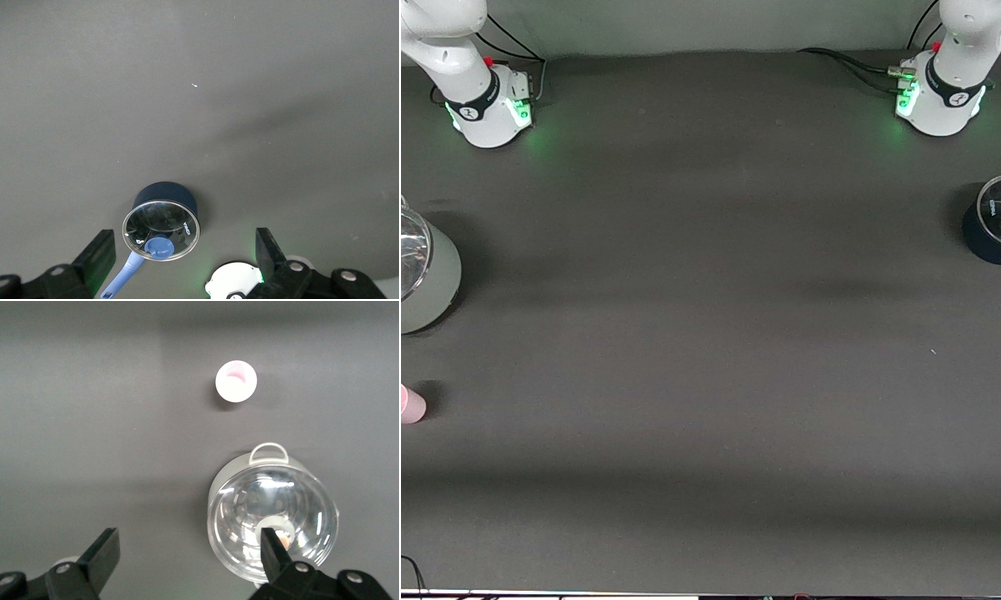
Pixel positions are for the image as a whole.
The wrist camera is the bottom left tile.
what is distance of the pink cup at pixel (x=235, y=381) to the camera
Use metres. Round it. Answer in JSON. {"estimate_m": 0.52}
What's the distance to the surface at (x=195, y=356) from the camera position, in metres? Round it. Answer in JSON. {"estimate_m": 0.53}
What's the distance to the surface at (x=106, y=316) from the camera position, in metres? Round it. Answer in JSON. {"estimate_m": 0.53}
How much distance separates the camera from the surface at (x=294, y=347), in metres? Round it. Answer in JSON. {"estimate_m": 0.52}
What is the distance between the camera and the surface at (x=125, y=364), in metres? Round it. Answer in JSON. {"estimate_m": 0.54}
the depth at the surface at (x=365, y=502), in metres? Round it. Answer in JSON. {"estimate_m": 0.56}
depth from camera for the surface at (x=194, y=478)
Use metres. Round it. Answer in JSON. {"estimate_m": 0.58}
